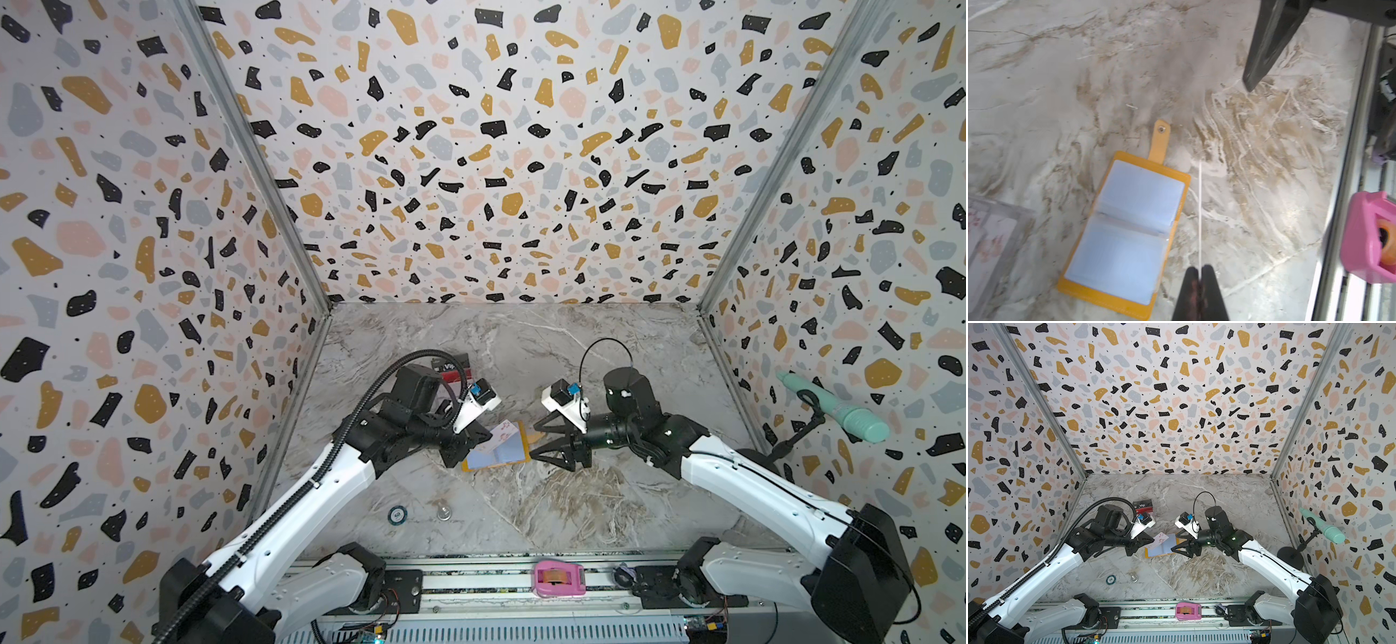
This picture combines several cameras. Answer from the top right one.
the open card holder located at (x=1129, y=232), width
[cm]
10.1 cm
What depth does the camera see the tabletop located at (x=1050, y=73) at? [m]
0.349 m
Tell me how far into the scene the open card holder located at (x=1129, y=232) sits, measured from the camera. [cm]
27.1 cm
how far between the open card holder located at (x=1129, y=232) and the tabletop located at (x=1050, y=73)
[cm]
25.2 cm
